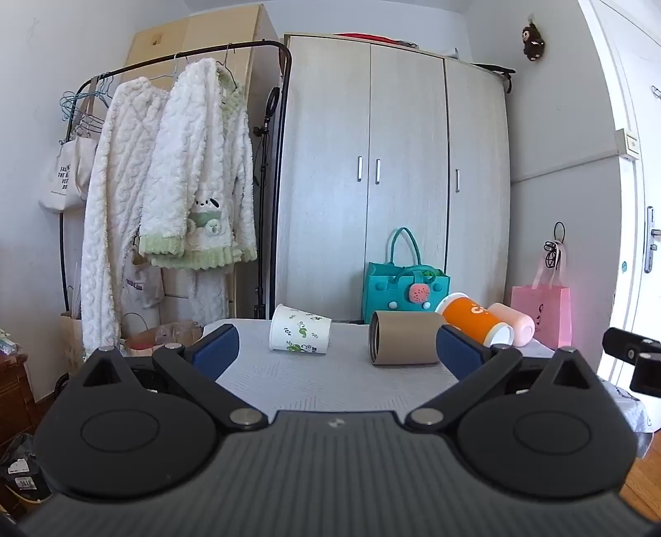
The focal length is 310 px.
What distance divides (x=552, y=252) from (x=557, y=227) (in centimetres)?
11.5

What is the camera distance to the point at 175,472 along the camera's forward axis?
1.59 inches

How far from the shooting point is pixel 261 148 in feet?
4.569

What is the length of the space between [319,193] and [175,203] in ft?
1.949

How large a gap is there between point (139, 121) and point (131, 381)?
1.015 metres

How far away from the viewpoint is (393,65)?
1137 mm

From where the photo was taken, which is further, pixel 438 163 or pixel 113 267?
pixel 438 163

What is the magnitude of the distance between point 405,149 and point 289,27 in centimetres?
135.6

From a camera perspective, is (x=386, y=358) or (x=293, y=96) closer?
(x=386, y=358)

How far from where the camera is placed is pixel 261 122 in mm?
1368

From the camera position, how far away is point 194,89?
68.0 centimetres

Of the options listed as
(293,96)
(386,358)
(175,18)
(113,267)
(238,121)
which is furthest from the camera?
(175,18)

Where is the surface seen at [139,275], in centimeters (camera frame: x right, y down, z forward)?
(-81.8, 8.4, 111.0)

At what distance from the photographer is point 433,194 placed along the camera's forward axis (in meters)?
1.207

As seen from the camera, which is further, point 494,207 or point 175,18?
point 175,18

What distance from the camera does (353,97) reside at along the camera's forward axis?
113.0 centimetres

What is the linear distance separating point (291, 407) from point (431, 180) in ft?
3.668

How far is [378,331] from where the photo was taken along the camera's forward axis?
39.1 centimetres

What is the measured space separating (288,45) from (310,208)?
2.352 ft

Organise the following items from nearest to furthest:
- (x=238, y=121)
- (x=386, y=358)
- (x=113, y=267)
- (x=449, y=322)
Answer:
(x=386, y=358) < (x=449, y=322) < (x=113, y=267) < (x=238, y=121)

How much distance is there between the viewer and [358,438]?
0.055m

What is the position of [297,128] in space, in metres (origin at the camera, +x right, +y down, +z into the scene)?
(-0.140, -0.488, 1.114)

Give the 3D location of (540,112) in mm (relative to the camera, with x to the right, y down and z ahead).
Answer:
(894, -615, 1003)
